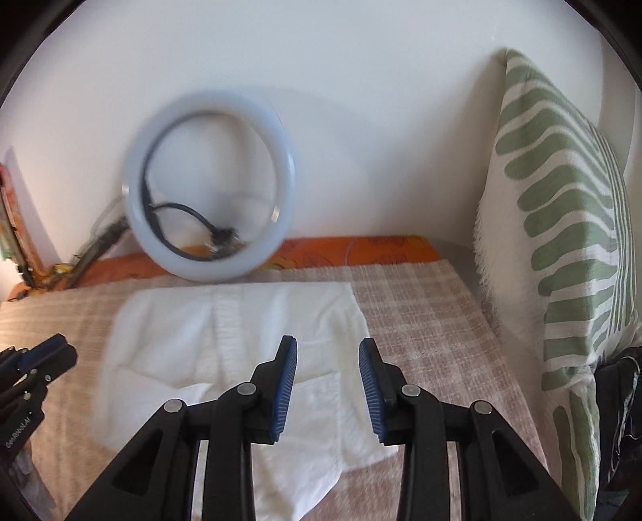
Q1. Camera distance of point (265, 459)? [centimeters]
A1. 15.2 cm

Q2. From this vantage point, how far off is point (358, 176)? [centimeters]
A2. 34.1 cm

Q3. Is distance camera to the white garment at (225, 341) smaller than 40 cm? True or false?
A3. True

